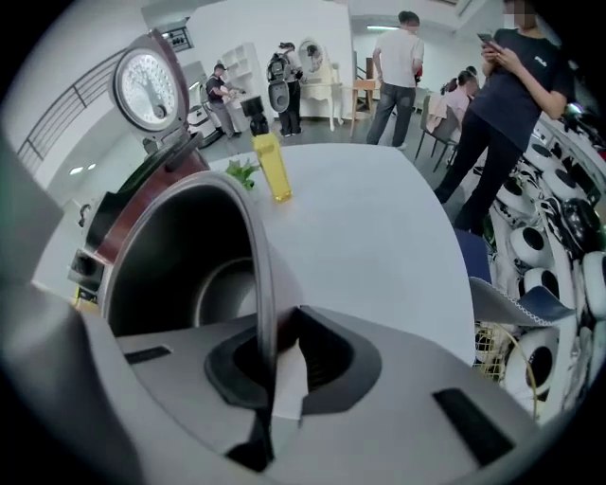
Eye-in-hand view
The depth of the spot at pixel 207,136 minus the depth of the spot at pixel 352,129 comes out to 104.9 cm.
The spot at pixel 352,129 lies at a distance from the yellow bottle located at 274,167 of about 232.1 cm.
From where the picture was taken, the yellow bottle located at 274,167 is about 25.7 cm away.
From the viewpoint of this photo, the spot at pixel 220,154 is 245.4 cm away.
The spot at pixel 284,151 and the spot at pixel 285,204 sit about 25.3 cm from each other.
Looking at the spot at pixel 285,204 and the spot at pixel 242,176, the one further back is the spot at pixel 285,204.
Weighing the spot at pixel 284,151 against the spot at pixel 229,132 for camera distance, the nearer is the spot at pixel 284,151.
